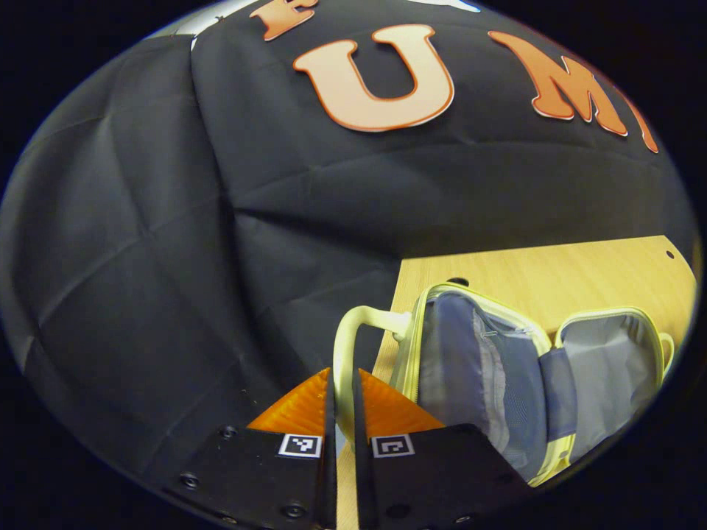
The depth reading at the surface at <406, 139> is 0.453 m.
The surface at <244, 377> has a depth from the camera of 0.492 m.
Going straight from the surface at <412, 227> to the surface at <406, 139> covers 0.265 m.
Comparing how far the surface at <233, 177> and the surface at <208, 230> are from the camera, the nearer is the surface at <208, 230>.
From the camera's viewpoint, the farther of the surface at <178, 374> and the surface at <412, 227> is the surface at <412, 227>.
